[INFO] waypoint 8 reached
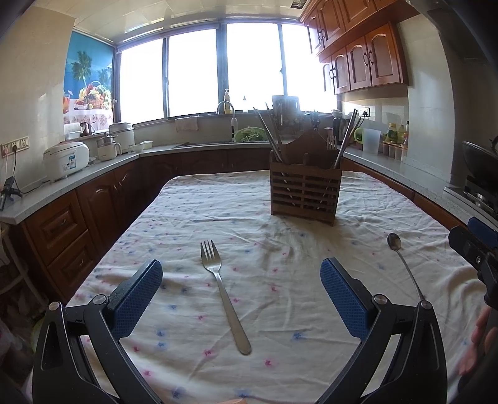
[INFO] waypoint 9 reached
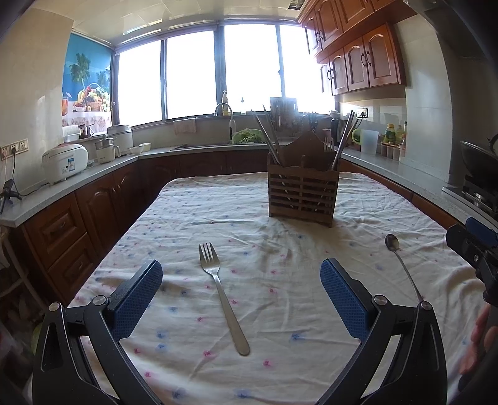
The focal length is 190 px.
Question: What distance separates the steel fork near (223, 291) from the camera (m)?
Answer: around 0.228m

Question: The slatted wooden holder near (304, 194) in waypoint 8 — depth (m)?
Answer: around 0.369m

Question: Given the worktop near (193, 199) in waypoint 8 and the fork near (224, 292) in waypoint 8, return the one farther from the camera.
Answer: the worktop

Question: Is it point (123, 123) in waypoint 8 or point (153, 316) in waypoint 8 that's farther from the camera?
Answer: point (123, 123) in waypoint 8

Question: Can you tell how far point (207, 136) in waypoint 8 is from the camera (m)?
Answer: around 1.802m

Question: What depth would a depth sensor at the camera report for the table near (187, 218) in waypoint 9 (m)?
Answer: around 0.425m

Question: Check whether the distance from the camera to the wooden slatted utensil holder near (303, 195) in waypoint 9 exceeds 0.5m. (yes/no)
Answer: no

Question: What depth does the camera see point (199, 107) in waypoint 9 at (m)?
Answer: around 1.890m

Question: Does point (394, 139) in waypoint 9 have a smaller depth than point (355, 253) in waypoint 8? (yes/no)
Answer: no

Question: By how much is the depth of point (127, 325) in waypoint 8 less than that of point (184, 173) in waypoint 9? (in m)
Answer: 1.346m

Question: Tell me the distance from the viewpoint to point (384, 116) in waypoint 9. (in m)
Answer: around 1.092m

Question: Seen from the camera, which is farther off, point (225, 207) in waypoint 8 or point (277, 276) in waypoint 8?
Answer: point (225, 207) in waypoint 8

